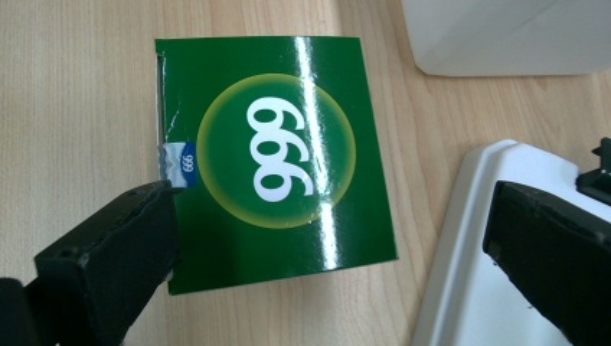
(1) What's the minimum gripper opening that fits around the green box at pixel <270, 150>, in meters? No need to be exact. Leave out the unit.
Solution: 0.07
